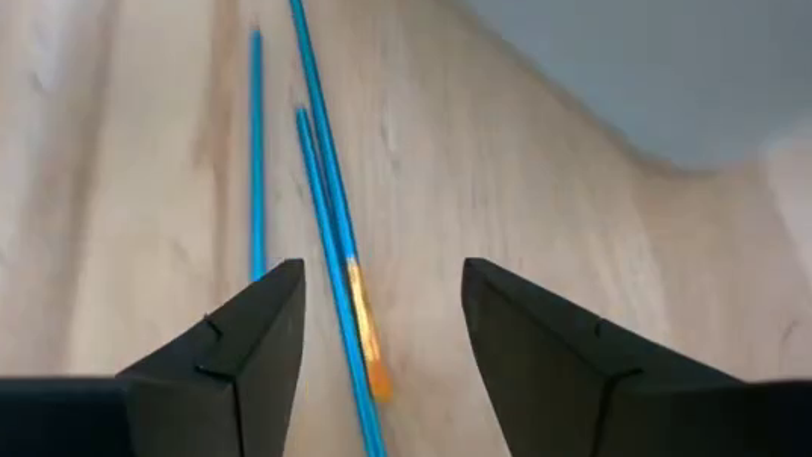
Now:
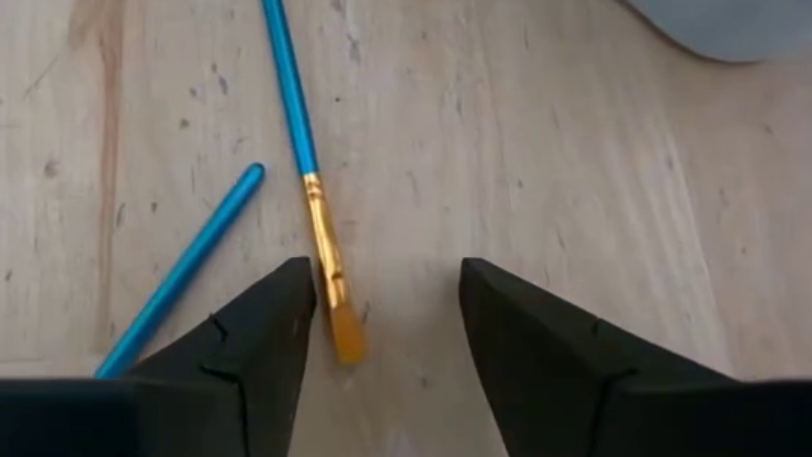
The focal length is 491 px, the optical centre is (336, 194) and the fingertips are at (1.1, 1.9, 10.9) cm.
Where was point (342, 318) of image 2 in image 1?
[376, 367]
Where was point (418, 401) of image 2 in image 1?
[443, 434]
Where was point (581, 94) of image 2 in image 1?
[569, 197]
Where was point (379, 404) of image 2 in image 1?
[413, 433]
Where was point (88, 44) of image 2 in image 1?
[205, 165]
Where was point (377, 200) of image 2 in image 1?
[407, 281]
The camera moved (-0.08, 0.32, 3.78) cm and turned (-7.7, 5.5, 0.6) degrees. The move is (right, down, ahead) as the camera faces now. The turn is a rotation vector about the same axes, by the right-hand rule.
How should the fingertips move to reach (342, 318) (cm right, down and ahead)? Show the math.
Match in image 1: (376, 367)
Lens distortion: small
Without the rotation = (376, 367) rotated by (7.7, -5.5, -0.6) degrees = (330, 295)
Shift in y = 295 - 318 = -23 px
Pixels from centre = 295 - 194 = 101 px
Depth = (focal length · move down - pixels from centre · move ahead) / shift = (491 · 0.32 - 101 · 3.78) / (-23) = (157.12 - 381.78) / (-23) = -224.66 / (-23) = 9.8 cm
Right of the camera = (x - centre x) · depth / focal length = (342 - 336) · 9.8 / 491 = 0.1 cm
Down from the camera = (y - centre y) · depth / focal length = (318 - 194) · 9.8 / 491 = 2.5 cm
From the fingertips = (right, down, depth) - fingertips = (0.1, 2.5, 9.8) - (1.1, 1.9, 10.9) = (-1.0, 0.6, -1.1) cm
Between the fingers? yes
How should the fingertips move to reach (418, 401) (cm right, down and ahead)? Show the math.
Match in image 1: (443, 434)
Lens distortion: small
Without the rotation = (443, 434) rotated by (7.7, -5.5, -0.6) degrees = (392, 353)
Shift in y = 353 - 401 = -48 px
Pixels from centre = 353 - 194 = 159 px
Depth = (focal length · move down - pixels from centre · move ahead) / shift = (491 · 0.32 - 159 · 3.78) / (-48) = (157.12 - 601.02) / (-48) = -443.9 / (-48) = 9.2 cm
Right of the camera = (x - centre x) · depth / focal length = (418 - 336) · 9.2 / 491 = 1.5 cm
Down from the camera = (y - centre y) · depth / focal length = (401 - 194) · 9.2 / 491 = 3.9 cm
From the fingertips = (right, down, depth) - fingertips = (1.5, 3.9, 9.2) - (1.1, 1.9, 10.9) = (0.4, 2.0, -1.7) cm
Between the fingers? maybe
